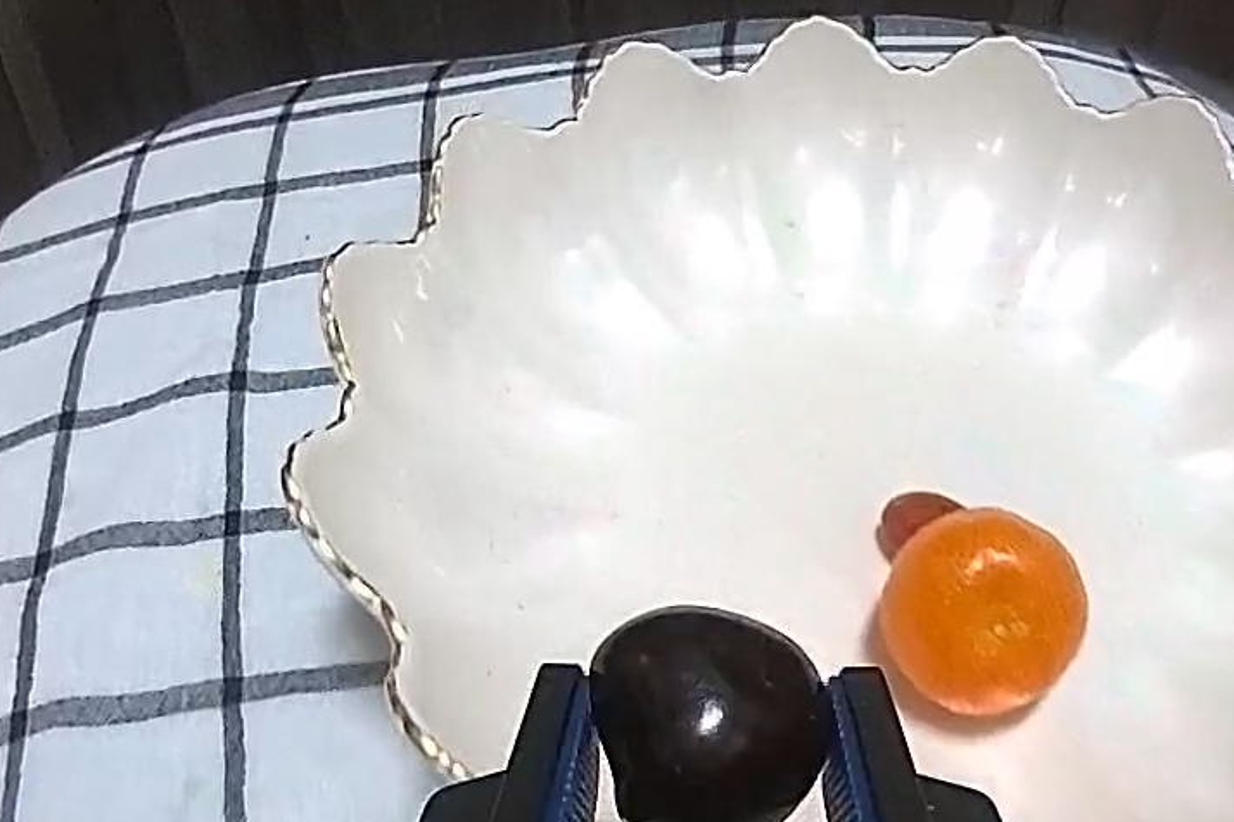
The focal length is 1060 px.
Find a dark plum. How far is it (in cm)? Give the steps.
Location: (716, 731)
Edge pixels: (604, 753), (827, 699)
Apparent size = sqrt((827 - 604)^2 + (753 - 699)^2) = 229 px
Actual size ≈ 2.5 cm
Depth = focal length * actual size / apparent size = 1060 * 2.5 / 229 = 11.6 cm
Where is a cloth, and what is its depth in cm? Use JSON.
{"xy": [82, 691], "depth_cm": 22.8}
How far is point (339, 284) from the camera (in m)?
0.23
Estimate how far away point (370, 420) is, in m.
0.23
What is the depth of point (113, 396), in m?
0.30
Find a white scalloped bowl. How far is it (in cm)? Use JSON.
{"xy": [657, 356], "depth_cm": 30.7}
